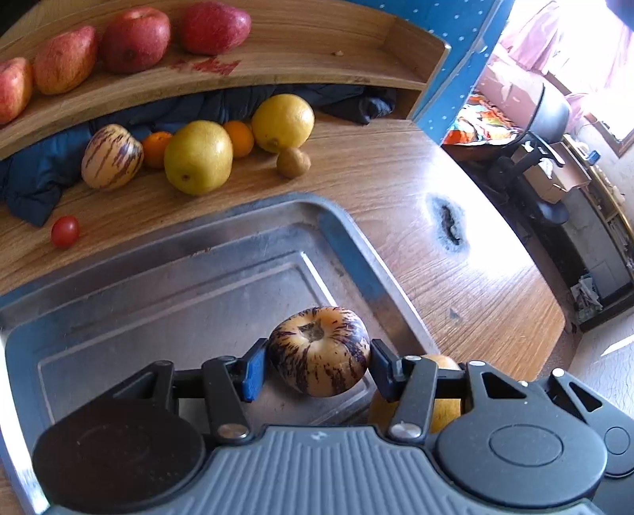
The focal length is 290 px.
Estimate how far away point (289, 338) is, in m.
0.129
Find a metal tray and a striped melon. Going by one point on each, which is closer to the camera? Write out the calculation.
Metal tray: pixel (167, 253), depth ≈ 17.5 cm
Striped melon: pixel (318, 350), depth ≈ 12.3 cm
Compare the depths: 12.3 < 17.5
Closer to the camera: striped melon
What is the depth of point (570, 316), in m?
1.445
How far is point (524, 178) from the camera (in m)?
1.154
